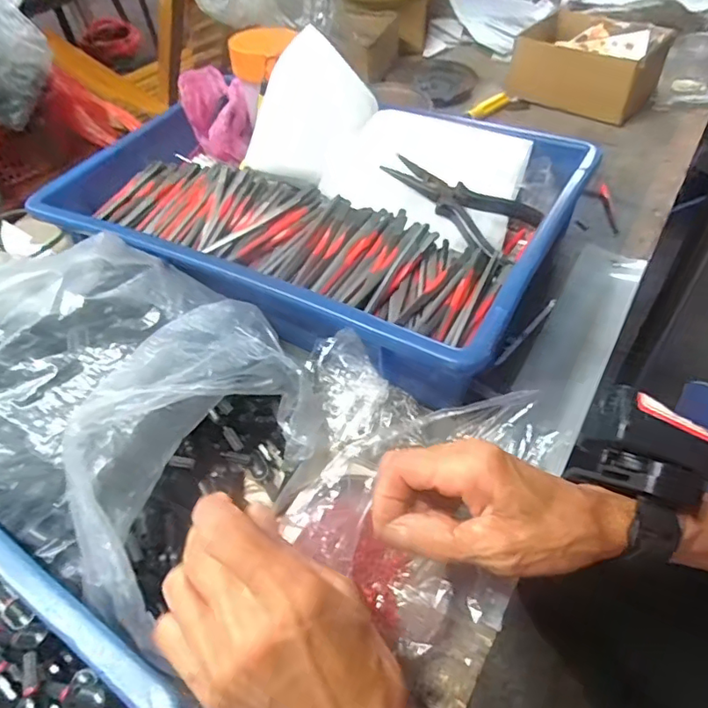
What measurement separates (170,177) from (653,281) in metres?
1.031

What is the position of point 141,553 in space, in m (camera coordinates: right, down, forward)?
(-0.123, 0.116, 0.312)

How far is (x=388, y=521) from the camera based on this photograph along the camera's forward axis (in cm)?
26.6

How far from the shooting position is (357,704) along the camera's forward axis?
0.199 meters

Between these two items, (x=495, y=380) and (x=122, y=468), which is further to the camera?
(x=495, y=380)

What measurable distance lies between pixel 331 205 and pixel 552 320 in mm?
200

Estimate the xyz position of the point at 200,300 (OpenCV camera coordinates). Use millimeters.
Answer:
(-108, -37, 377)

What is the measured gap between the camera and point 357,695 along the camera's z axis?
0.200 m

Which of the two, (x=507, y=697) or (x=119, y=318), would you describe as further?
(x=507, y=697)

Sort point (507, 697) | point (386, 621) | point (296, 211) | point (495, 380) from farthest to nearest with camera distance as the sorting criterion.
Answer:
point (507, 697)
point (296, 211)
point (495, 380)
point (386, 621)

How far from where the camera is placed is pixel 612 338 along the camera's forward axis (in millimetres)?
406

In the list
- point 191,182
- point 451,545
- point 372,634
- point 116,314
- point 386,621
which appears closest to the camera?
point 372,634

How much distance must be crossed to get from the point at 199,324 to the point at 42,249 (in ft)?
1.053

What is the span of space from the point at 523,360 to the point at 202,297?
24.0 centimetres

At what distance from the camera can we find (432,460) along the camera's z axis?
261 mm

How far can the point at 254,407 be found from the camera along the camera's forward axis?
36.7 centimetres

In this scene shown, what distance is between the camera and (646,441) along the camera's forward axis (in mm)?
257

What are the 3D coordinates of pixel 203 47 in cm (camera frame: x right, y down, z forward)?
(-27.1, -55.0, 96.6)

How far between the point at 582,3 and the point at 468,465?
0.906m

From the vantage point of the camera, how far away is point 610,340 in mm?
405

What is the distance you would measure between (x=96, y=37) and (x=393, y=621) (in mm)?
2556

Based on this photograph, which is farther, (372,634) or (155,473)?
(155,473)

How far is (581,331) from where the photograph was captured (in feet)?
1.368
